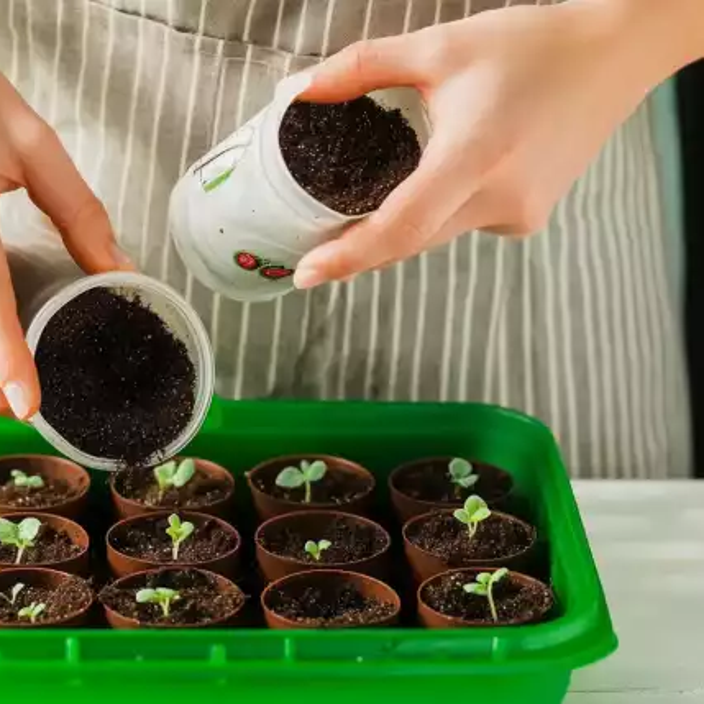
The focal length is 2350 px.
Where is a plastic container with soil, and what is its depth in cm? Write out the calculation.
Pixel: (325, 544)
Opposite edges: (256, 544), (391, 545)
Span in the image = sqrt((391 - 256)^2 + (545 - 544)^2) = 135 px
True span ≈ 5.7 cm
Distance = focal length * true span / span in the image = 2350 * 5.7 / 135 = 99.2 cm
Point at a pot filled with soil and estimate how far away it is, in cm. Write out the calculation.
Pixel: (120, 371)
Opposite edges: (104, 274), (137, 466)
Span in the image = sqrt((137 - 104)^2 + (466 - 274)^2) = 195 px
True span ≈ 8.2 cm
Distance = focal length * true span / span in the image = 2350 * 8.2 / 195 = 98.8 cm
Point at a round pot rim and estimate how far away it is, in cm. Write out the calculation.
Pixel: (179, 626)
Opposite edges: (99, 601), (248, 598)
Span in the image = sqrt((248 - 99)^2 + (601 - 598)^2) = 149 px
True span ≈ 6.2 cm
Distance = focal length * true span / span in the image = 2350 * 6.2 / 149 = 97.8 cm
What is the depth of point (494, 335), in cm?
113.6
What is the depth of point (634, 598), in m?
1.016
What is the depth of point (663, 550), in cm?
104.9
